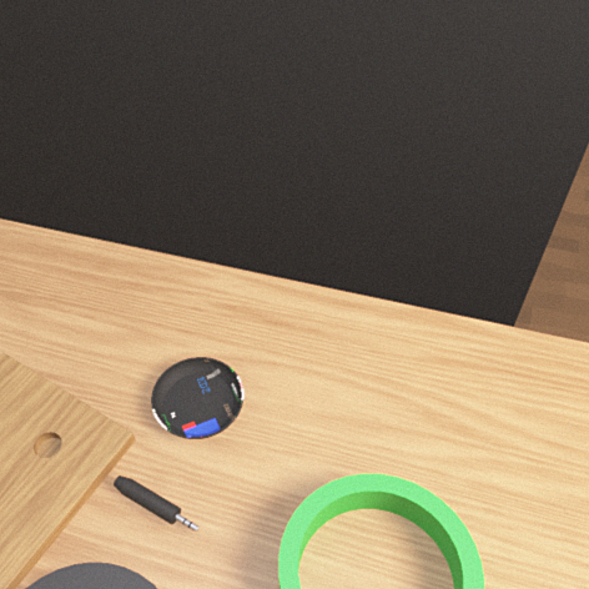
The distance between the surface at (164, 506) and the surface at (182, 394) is 7 centimetres.
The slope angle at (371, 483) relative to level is 0 degrees.
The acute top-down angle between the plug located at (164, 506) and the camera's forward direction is 61 degrees.
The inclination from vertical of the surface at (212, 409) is 90 degrees.
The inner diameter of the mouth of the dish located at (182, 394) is 5 centimetres.
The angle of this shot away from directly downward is 38 degrees.
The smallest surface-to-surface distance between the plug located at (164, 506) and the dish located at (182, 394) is 3 centimetres.
